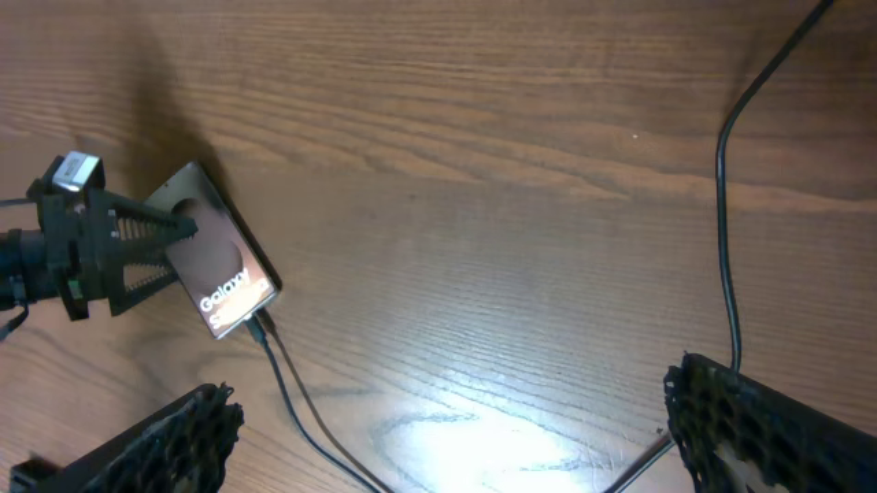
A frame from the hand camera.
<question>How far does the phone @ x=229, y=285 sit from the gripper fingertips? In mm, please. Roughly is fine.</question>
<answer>about 368 mm</answer>
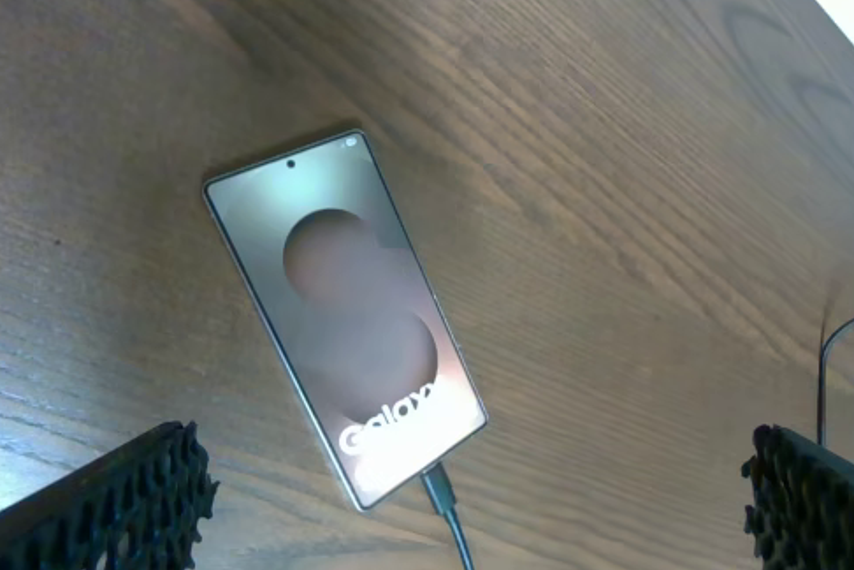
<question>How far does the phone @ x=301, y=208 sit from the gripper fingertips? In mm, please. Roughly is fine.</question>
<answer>about 187 mm</answer>
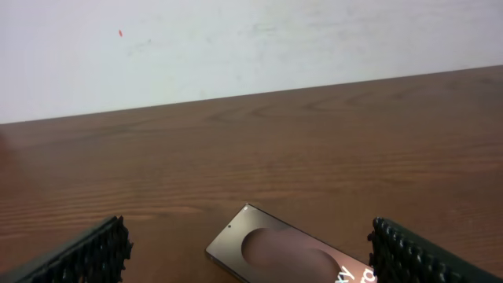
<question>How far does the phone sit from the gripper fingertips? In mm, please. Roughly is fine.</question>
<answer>about 183 mm</answer>
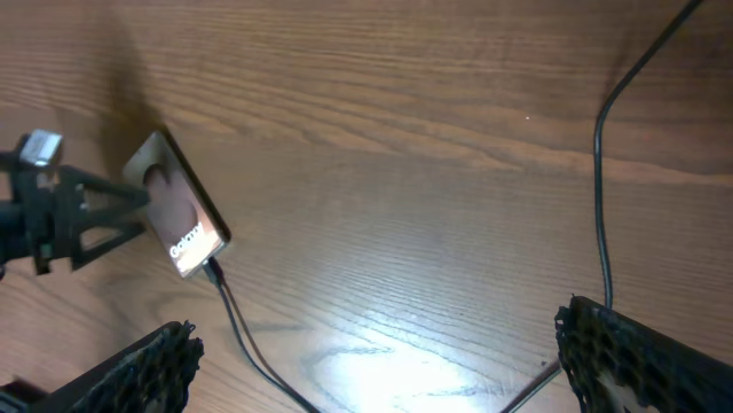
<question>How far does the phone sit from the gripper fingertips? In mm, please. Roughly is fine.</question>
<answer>about 375 mm</answer>
